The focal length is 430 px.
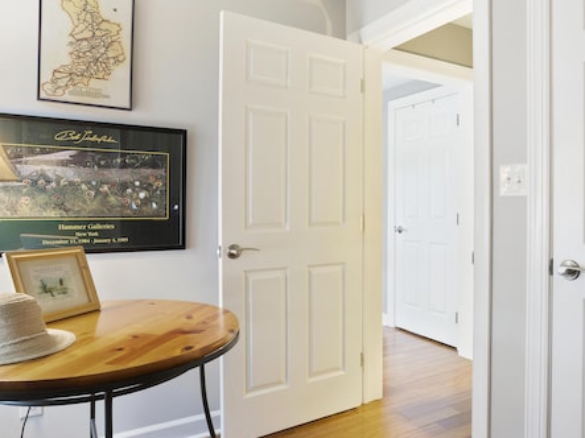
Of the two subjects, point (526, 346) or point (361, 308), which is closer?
point (526, 346)

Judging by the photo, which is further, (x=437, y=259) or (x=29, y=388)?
(x=437, y=259)

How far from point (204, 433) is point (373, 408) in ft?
3.10

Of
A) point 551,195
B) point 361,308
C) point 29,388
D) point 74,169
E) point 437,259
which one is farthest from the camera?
point 437,259

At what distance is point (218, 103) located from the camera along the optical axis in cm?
231

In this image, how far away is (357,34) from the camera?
2552mm

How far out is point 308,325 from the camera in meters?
2.31

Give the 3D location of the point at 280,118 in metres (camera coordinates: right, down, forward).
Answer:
(-0.06, -0.52, 2.21)

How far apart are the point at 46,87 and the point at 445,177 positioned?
2956 millimetres

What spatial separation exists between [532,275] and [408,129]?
2.74 metres

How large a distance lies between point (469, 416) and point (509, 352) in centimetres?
91

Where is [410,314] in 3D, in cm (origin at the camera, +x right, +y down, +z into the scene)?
(114, 92, 407)

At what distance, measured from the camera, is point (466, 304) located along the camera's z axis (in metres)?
3.37

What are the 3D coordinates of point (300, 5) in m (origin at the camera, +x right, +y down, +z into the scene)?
(0.05, -1.26, 2.52)

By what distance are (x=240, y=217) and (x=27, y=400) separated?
125cm

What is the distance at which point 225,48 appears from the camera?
208 centimetres

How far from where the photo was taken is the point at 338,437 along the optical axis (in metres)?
2.19

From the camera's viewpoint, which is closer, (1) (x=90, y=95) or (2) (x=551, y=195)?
(2) (x=551, y=195)

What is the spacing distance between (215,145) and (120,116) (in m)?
0.47

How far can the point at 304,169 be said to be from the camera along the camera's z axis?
7.44 feet

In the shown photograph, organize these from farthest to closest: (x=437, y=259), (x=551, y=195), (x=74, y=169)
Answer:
(x=437, y=259) > (x=74, y=169) > (x=551, y=195)

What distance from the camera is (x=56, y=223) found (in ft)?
6.49

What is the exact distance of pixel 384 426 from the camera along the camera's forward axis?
89.5 inches
